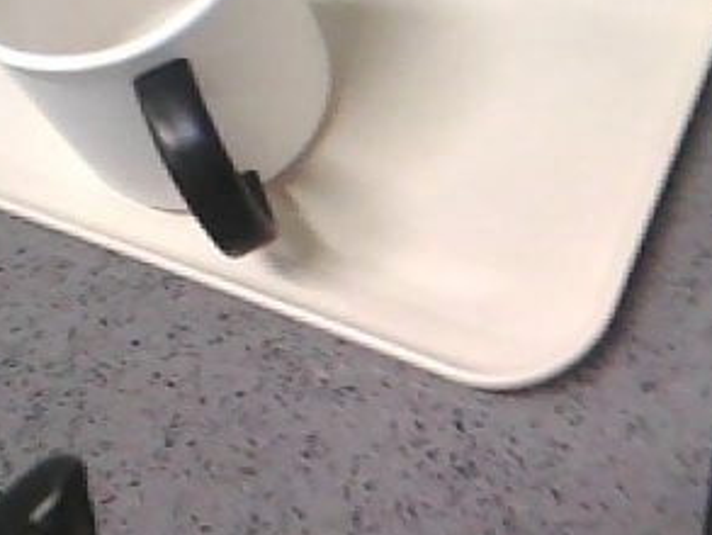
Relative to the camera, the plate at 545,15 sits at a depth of 384 mm.
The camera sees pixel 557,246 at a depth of 346 mm.
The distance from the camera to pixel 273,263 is 364 mm.
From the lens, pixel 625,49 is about 370 mm away.
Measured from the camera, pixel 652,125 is 355 mm away.
